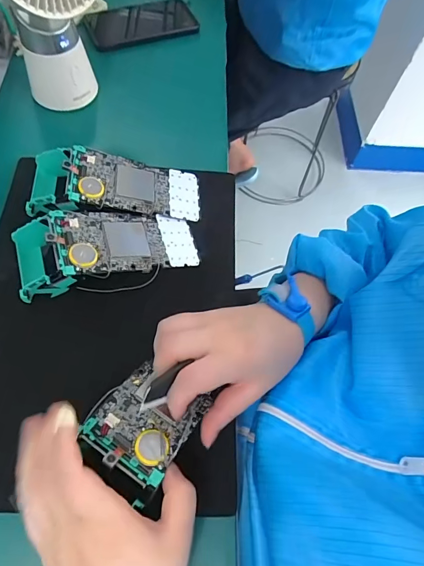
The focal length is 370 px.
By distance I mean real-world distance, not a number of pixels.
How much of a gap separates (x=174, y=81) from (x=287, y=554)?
0.671 metres

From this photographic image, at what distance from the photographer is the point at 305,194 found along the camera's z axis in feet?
4.217

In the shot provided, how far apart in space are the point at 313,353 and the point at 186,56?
0.523 meters

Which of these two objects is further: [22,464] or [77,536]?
[22,464]

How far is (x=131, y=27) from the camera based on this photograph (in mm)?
780

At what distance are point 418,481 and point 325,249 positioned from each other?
0.677 ft

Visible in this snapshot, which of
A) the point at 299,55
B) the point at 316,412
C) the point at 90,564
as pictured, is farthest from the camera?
the point at 299,55

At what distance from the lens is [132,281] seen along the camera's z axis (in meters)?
0.361

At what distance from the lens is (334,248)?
0.363 meters

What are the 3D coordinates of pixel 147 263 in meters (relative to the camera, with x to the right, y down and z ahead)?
(-0.062, -0.019, 0.361)

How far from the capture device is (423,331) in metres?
0.260

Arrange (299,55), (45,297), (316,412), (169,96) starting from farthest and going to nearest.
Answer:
(299,55) > (169,96) > (45,297) > (316,412)

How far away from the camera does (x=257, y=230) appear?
4.137 ft

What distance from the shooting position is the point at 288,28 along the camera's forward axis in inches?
27.69

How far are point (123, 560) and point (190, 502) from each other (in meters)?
0.051

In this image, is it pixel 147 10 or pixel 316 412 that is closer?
pixel 316 412

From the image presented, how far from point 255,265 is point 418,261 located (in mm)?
1000

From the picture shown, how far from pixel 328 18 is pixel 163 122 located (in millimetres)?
360

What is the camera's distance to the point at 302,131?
4.253ft

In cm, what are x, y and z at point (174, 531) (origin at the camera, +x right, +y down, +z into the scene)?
(-2.4, 15.8, 23.8)

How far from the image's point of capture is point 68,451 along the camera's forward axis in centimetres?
22.7

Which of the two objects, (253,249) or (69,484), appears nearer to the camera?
(69,484)

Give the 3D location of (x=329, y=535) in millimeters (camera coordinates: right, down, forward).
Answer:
(70, 150, 221)
